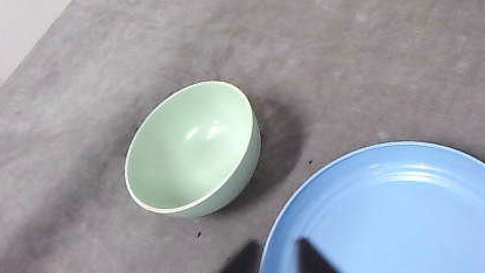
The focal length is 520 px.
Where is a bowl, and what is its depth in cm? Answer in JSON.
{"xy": [191, 148], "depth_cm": 53.4}
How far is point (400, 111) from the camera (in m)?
0.450
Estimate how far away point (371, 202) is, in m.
0.411
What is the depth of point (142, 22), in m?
0.702
